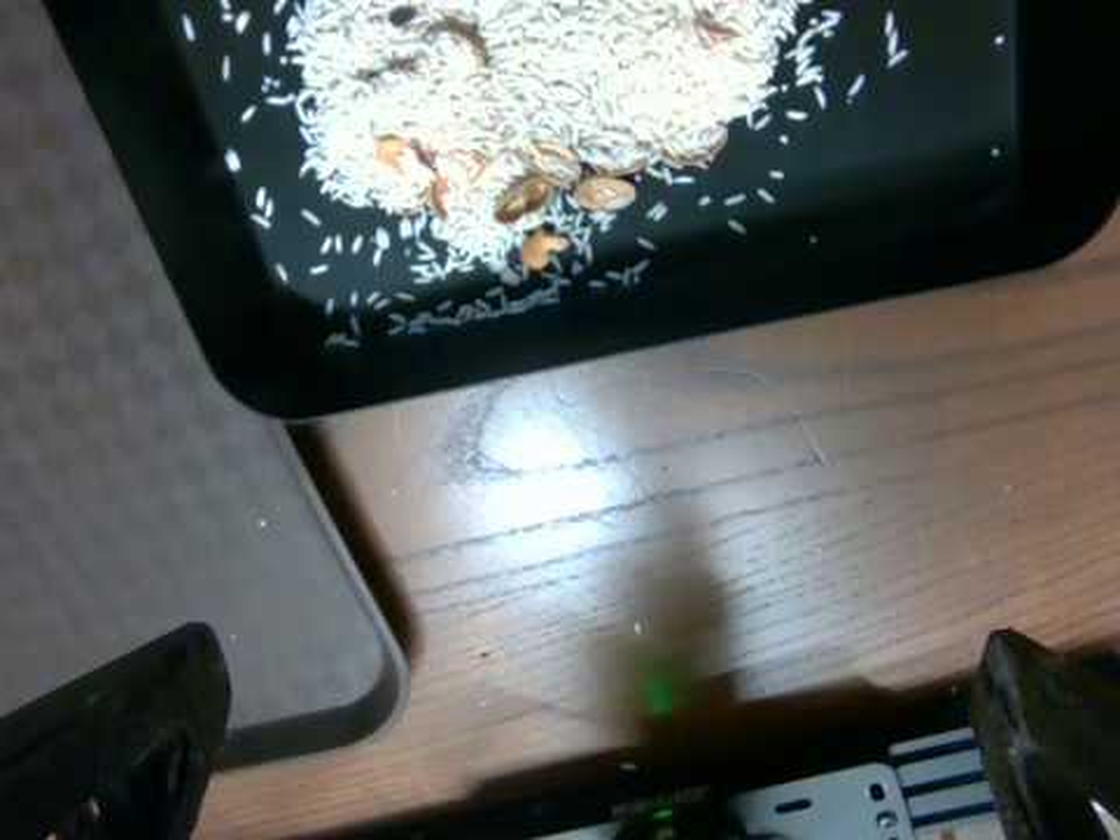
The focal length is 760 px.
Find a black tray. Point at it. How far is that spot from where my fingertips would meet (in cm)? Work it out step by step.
Where the fingertips would meet: pixel (588, 694), depth ~ 9.5 cm
Black tray: pixel (1065, 187), depth ~ 22.4 cm
Forward = object depth - fingertip depth = 22.4 - 9.5 = 12.9 cm
Right of the fingertips ~ 14.2 cm
Down from the fingertips ~ -10.3 cm
Total distance = sqrt(forward**2 + right**2 + down**2) = sqrt(12.9**2 + 14.2**2 + (-10.3)**2) = 21.8 cm
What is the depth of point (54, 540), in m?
0.312
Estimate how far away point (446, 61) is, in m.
0.229
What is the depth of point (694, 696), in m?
0.338
